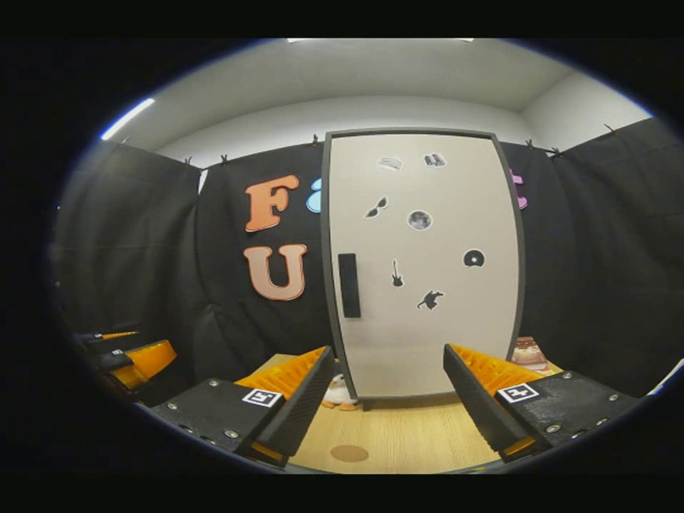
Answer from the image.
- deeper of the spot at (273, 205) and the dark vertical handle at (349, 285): The spot at (273, 205).
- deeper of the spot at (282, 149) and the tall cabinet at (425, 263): The spot at (282, 149).
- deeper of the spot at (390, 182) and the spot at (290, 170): The spot at (290, 170).
